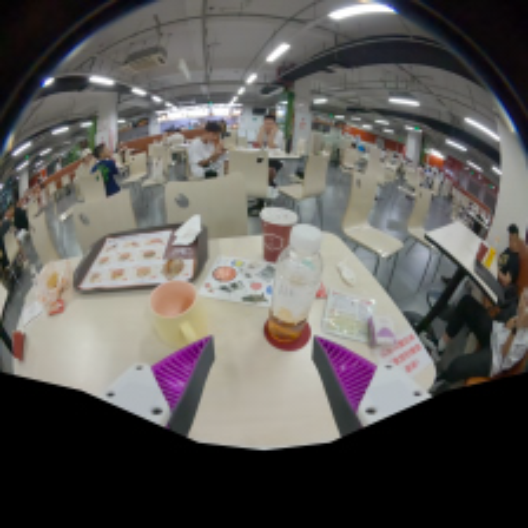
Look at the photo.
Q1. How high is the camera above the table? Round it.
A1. 0.33 m

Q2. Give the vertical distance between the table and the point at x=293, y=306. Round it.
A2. 0.10 m

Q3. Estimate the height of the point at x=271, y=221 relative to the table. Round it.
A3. 0.12 m

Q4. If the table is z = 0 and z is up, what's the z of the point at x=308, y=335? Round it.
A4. 0.00 m

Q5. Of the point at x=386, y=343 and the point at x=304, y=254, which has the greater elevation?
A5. The point at x=304, y=254

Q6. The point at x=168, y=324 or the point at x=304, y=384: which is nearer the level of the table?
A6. The point at x=304, y=384

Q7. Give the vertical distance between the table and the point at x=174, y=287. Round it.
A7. 0.08 m

